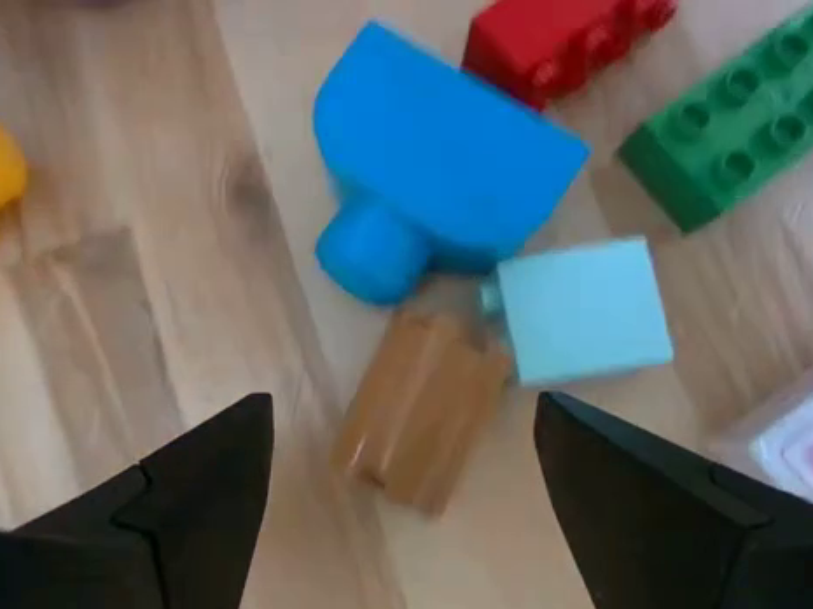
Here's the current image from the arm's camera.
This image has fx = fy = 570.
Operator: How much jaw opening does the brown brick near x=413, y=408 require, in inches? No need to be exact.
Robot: 1 in
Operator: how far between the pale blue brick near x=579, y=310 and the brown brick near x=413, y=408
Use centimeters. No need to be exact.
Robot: That's roughly 5 cm.
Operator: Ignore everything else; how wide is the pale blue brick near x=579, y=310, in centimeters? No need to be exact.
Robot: Probably around 4 cm.
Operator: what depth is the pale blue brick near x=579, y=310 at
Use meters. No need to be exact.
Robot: Close to 0.14 m.
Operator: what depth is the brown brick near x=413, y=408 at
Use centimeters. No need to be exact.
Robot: Estimated at 13 cm.
